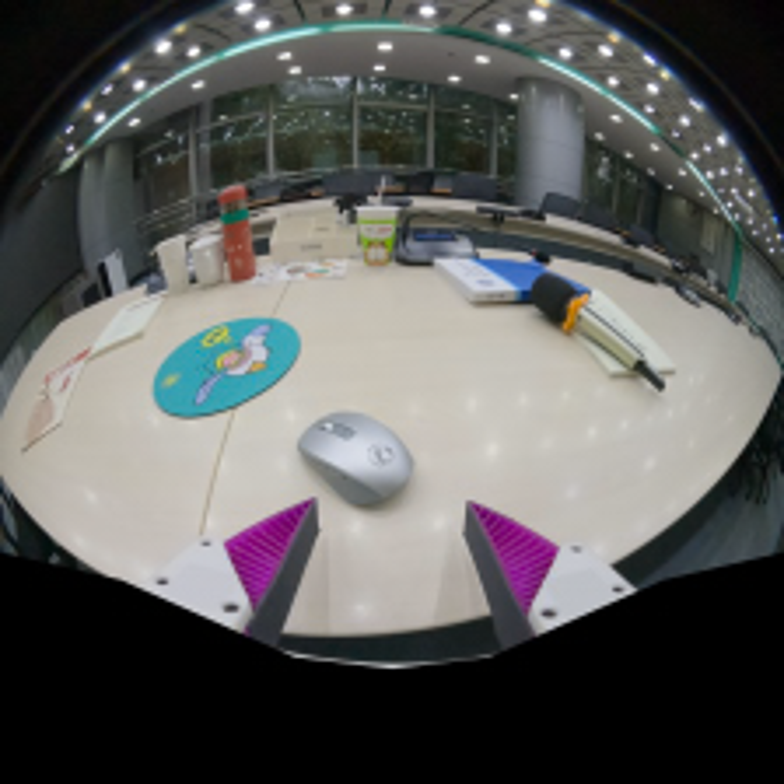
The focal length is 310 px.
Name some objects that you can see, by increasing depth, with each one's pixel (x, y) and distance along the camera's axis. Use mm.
- silver computer mouse: [358, 456]; 215 mm
- teal round mouse pad: [218, 369]; 345 mm
- black microphone: [554, 295]; 416 mm
- white paper cup: [173, 253]; 518 mm
- blue and white book: [509, 281]; 518 mm
- open notebook: [600, 302]; 524 mm
- white paper cup: [208, 253]; 537 mm
- green and white cup: [376, 225]; 556 mm
- red bottle: [239, 253]; 564 mm
- paper card: [327, 267]; 634 mm
- paper card: [264, 271]; 642 mm
- black conference phone: [421, 246]; 648 mm

